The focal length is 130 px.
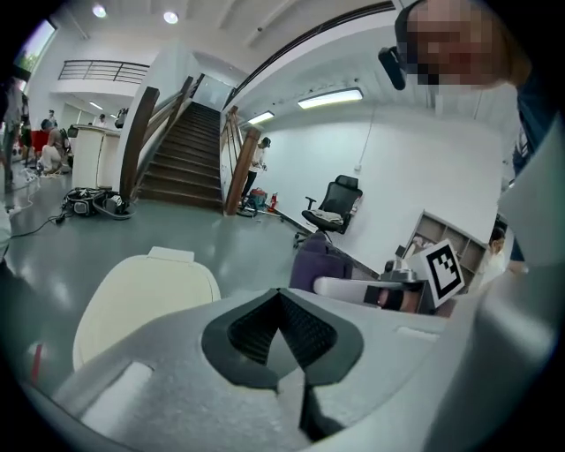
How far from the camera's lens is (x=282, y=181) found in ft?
9.856

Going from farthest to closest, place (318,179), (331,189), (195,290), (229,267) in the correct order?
(318,179)
(331,189)
(229,267)
(195,290)

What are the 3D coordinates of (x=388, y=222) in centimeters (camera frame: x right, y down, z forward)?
(136.8, -0.4, 140.5)

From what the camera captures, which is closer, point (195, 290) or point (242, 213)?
point (195, 290)

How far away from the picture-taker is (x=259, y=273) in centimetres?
97.8

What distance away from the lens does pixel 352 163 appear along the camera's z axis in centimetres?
180.6

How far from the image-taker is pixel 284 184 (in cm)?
293.9

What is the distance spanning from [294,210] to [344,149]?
144.4cm

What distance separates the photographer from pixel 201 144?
7.824ft

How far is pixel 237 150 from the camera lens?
2.126 meters

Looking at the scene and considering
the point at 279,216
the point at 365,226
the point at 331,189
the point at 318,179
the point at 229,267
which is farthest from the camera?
the point at 279,216

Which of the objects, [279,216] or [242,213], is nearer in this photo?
[242,213]

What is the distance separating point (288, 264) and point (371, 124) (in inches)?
94.07

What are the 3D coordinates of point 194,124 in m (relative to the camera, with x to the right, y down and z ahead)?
(-2.220, -2.558, 2.624)

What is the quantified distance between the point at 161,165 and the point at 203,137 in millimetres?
1535

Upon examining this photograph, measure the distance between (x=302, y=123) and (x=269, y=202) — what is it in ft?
6.796

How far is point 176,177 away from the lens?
1623mm

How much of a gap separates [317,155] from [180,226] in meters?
2.435

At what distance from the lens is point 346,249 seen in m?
1.805

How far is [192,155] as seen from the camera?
2.042 meters

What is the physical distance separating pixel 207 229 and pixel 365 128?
8.717ft

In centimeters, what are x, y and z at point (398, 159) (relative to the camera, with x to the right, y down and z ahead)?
(155.1, -82.8, 130.3)
